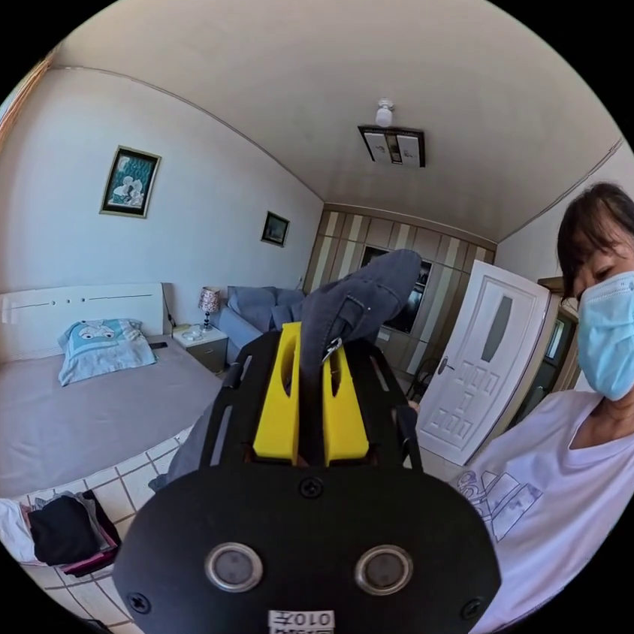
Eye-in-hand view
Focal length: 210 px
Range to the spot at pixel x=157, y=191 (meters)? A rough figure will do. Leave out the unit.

1.3

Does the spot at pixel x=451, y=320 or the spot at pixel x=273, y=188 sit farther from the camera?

spot at pixel x=451, y=320

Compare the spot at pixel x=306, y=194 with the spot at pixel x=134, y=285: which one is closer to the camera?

spot at pixel x=134, y=285

